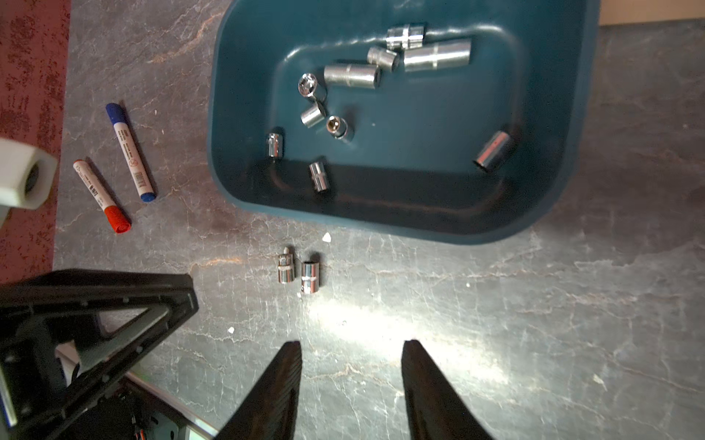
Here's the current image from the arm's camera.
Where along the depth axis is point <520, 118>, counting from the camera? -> ~17.6 cm
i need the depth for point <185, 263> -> ~31.0 cm
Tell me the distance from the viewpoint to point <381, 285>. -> ~22.1 cm
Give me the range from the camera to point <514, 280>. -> ~18.4 cm
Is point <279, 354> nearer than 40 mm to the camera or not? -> no
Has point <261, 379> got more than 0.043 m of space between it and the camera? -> yes
